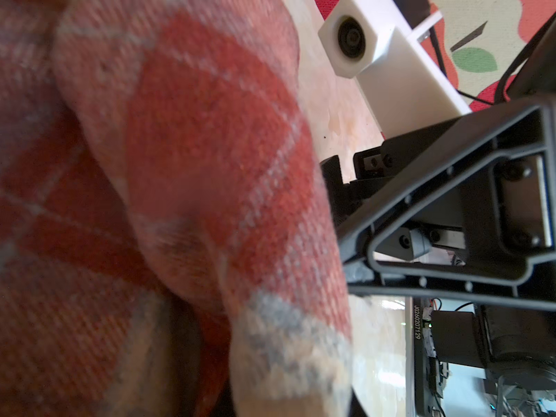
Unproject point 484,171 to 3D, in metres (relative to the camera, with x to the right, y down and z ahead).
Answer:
(0.072, -0.012, 0.078)

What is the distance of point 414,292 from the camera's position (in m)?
0.09

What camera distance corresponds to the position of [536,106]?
7.0 cm

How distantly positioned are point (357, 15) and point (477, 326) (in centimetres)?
36.5

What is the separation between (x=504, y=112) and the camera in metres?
0.07

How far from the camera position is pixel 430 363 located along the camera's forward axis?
0.31 meters

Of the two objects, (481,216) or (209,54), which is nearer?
(209,54)

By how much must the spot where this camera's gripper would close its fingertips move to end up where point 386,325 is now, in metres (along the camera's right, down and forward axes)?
(0.120, 0.075, 0.165)

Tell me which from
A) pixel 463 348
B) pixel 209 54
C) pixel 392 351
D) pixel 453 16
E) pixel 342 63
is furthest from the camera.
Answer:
pixel 453 16

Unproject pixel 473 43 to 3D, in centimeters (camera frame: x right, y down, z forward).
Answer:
(29.4, -23.1, 33.5)

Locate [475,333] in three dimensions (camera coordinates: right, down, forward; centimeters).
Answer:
(24.9, 14.7, 28.7)

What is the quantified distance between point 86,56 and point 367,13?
93 millimetres

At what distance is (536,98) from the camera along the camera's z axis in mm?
71

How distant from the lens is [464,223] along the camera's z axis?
3.47 inches

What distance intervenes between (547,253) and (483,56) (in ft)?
1.38

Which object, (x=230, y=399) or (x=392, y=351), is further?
(x=392, y=351)

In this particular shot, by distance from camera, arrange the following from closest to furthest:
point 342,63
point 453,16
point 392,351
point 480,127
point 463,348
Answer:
1. point 480,127
2. point 342,63
3. point 392,351
4. point 463,348
5. point 453,16

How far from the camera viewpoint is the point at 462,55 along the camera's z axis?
34.9 centimetres

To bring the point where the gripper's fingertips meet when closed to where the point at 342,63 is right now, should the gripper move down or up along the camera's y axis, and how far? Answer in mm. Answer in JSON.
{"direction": "up", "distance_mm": 111}

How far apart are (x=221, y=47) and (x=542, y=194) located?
10.2cm

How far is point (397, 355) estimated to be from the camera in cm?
26.4

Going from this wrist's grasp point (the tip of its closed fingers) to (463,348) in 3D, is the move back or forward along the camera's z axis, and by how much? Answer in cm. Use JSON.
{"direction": "forward", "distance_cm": 19.7}

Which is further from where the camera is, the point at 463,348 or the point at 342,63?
the point at 463,348

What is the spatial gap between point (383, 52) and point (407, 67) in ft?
0.04

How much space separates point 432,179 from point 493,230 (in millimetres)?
26

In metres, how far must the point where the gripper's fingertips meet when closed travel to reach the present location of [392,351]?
0.23

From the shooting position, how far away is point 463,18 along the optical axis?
0.32 m
